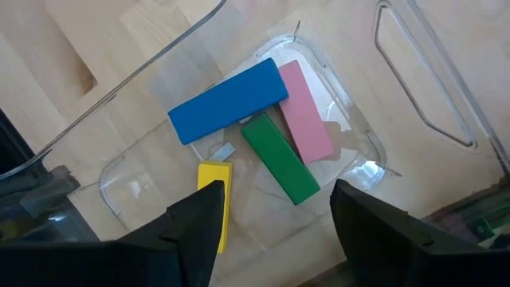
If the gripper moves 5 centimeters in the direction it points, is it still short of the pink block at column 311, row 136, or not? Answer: yes
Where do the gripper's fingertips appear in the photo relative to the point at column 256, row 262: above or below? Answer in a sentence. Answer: The gripper's fingertips appear above the point at column 256, row 262 in the photo.
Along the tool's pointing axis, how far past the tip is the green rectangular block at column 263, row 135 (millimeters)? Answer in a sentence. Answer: Projected onto the approach axis, the distance from the fingertips to the green rectangular block at column 263, row 135 comes to 93 millimeters.
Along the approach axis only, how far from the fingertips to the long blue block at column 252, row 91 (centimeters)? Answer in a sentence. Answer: The long blue block at column 252, row 91 lies ahead of the gripper tips, along the gripper axis, by 9.2 centimeters.
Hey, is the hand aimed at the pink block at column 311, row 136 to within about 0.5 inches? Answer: no
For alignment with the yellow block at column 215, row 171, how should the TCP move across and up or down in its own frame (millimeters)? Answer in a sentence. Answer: The in-plane displacement from the gripper axis to the yellow block at column 215, row 171 amounts to 43 millimeters to the left and 35 millimeters down.
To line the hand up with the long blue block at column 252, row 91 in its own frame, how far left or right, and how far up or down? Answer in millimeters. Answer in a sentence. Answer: Aligning the claw with the long blue block at column 252, row 91 in gripper coordinates takes 14 millimeters to the left and 27 millimeters up.
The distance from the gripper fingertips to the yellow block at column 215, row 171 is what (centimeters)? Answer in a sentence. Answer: The yellow block at column 215, row 171 lies roughly 10.4 centimeters from the fingertips.
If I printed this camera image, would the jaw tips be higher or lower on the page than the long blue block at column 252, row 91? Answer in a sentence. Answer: The jaw tips are lower in the camera image.
